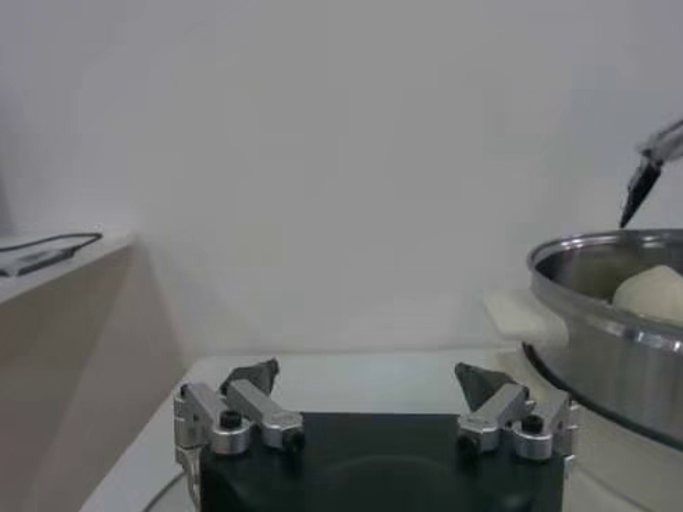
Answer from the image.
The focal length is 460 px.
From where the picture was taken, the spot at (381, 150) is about 65 centimeters away.
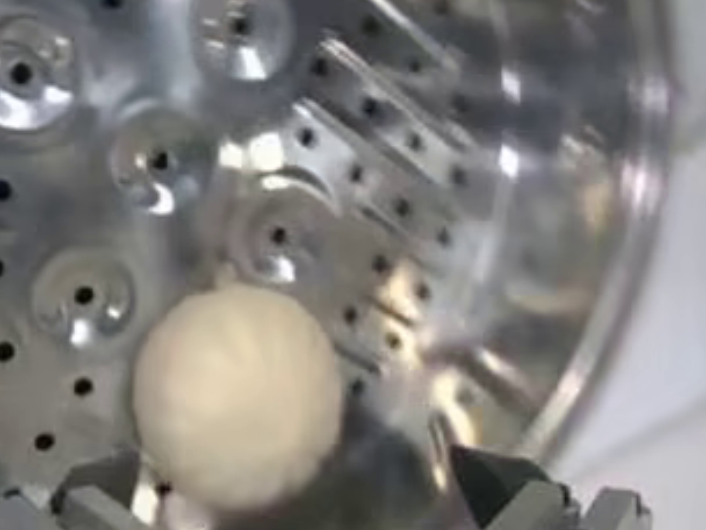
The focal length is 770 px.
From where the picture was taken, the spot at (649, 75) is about 25 centimeters away.
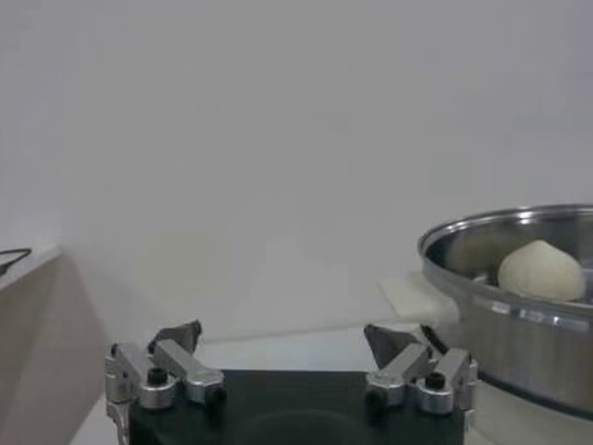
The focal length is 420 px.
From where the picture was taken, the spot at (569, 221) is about 47 centimeters away.
